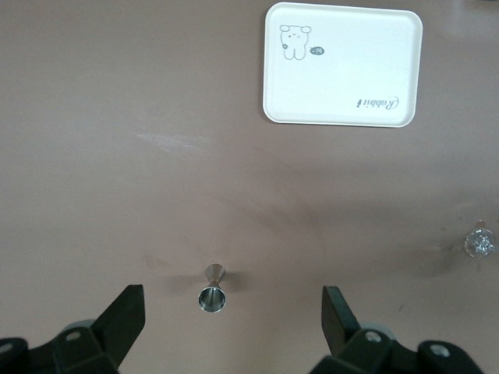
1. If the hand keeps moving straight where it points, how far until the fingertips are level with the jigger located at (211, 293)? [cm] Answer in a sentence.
The axial distance from the jaws to the jigger located at (211, 293) is 35.5 centimeters.
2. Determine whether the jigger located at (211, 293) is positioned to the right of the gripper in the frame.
No.
